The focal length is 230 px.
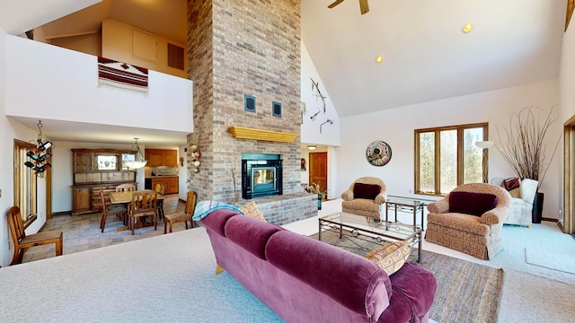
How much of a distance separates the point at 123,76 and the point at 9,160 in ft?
6.19

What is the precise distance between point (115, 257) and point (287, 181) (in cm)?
344

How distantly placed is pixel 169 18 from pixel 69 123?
376 cm

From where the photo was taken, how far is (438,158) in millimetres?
6414

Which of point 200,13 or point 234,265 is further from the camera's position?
point 200,13

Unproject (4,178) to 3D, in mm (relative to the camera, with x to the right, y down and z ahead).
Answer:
(-3707, 218, 2986)

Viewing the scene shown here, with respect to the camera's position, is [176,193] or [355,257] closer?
[355,257]

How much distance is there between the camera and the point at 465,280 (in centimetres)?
252

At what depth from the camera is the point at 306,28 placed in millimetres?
6234

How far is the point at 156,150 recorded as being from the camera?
971 cm

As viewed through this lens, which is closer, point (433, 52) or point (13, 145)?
point (13, 145)

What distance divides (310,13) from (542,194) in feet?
21.5

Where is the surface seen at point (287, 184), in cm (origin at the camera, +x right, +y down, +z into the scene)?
(1, 55, 547)

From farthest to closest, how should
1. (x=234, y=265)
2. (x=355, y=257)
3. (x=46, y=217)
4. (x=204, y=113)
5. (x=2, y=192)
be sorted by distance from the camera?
(x=46, y=217)
(x=204, y=113)
(x=2, y=192)
(x=234, y=265)
(x=355, y=257)

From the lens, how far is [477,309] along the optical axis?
203 centimetres

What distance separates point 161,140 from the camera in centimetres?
646

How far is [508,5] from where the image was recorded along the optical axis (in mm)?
4094

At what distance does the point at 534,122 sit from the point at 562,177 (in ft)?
4.47

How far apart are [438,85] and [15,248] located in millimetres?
8513

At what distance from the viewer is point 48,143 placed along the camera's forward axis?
3.67 m

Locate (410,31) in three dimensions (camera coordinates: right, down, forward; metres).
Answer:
(2.74, -2.90, 5.08)

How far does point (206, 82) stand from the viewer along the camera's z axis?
446 centimetres

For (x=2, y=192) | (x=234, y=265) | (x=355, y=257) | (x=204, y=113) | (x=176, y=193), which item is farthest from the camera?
(x=176, y=193)
